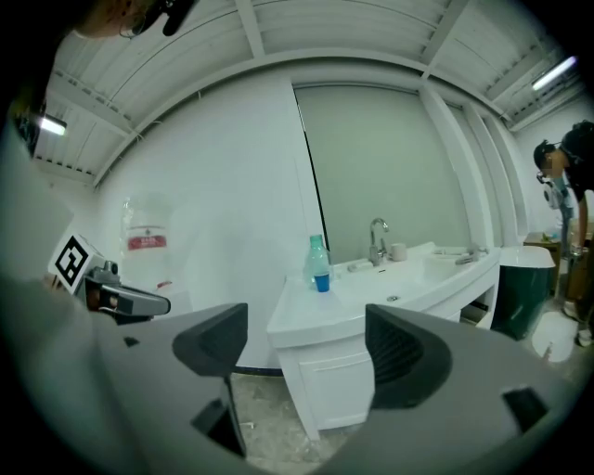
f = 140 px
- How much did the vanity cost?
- I can't tell the vanity's price from the photo.
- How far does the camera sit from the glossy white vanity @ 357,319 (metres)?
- roughly 0.292 meters
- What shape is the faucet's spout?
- Curved, like an arch
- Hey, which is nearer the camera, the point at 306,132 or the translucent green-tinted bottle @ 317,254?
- the translucent green-tinted bottle @ 317,254
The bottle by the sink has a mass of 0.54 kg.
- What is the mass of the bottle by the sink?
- 0.54 kg
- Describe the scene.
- A wide fisheye view shows a bright room with white walls and a white beamed ceiling, with two dark gripper jaws in the foreground. Ahead is a white sink vanity with a metal faucet and a greenish bottle on it. A large clear bottle with a red label is on the left, and a person stands at the far right.
